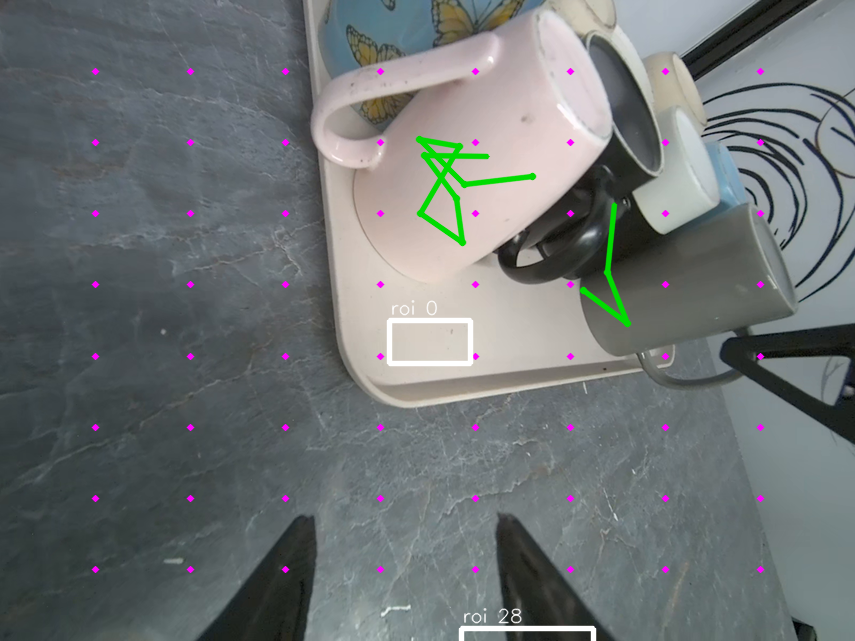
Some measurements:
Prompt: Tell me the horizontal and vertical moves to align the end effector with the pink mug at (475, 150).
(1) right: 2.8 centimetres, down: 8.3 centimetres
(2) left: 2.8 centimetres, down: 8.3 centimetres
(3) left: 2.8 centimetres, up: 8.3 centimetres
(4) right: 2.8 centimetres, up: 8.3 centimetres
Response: 4

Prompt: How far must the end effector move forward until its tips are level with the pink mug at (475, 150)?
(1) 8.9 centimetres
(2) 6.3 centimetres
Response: 1

